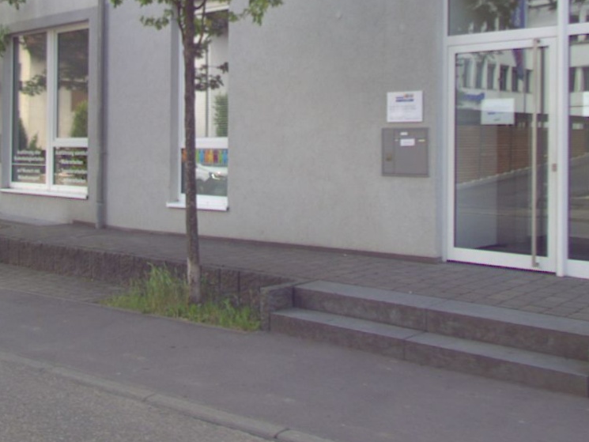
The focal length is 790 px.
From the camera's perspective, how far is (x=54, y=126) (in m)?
12.2

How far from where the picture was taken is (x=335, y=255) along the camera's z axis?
8.69m

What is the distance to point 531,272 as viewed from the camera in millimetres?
7593

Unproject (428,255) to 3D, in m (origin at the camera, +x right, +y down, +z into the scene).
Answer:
(1.30, 0.31, 8.07)

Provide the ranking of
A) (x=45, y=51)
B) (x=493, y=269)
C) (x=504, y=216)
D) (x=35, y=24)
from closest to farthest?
(x=493, y=269)
(x=504, y=216)
(x=35, y=24)
(x=45, y=51)

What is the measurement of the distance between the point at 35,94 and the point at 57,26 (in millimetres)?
3532

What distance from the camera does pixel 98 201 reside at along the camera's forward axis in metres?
11.4

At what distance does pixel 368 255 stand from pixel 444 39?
2289 millimetres

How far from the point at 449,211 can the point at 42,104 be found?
8390 millimetres

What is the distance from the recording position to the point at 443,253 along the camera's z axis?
8.03 metres

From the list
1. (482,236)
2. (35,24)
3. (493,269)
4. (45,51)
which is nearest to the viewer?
(493,269)

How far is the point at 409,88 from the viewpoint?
8.07 m

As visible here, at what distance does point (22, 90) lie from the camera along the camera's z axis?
520 inches

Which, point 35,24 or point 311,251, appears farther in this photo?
point 35,24

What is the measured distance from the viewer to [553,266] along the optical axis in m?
7.46

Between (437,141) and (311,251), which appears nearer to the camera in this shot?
(437,141)

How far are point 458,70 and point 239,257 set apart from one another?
2.92 metres

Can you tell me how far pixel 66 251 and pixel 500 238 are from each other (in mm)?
4970

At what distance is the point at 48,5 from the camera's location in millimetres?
11885

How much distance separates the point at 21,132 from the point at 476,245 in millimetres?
8213

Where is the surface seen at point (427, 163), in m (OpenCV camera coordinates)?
(1.29, -0.56, 7.97)

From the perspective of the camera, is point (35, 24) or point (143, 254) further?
point (35, 24)

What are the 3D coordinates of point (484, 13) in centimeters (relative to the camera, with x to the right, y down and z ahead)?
(202, -217, 858)
